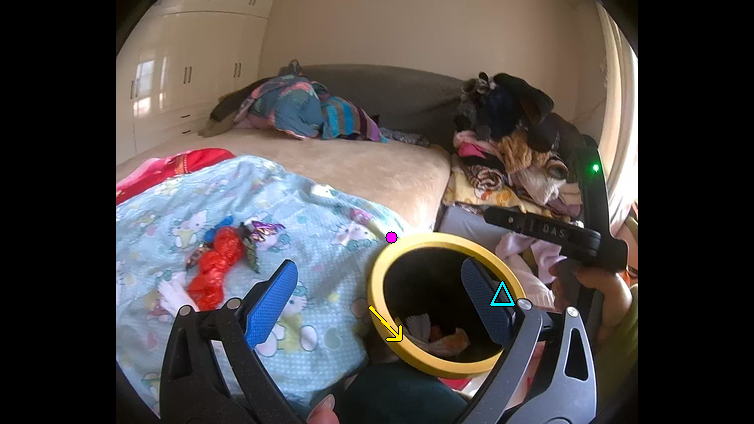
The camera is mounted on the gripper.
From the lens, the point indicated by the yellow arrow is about seven inches away.
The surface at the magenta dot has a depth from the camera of fifteen inches.
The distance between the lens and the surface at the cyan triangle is three inches.
